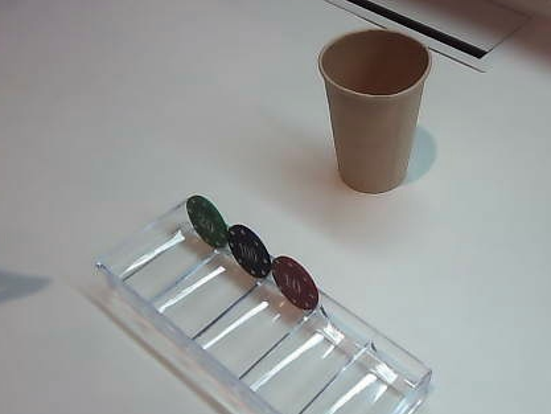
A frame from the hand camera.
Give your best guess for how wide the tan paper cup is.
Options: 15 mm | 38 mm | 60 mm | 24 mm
60 mm
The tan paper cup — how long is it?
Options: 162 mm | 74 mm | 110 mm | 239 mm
110 mm
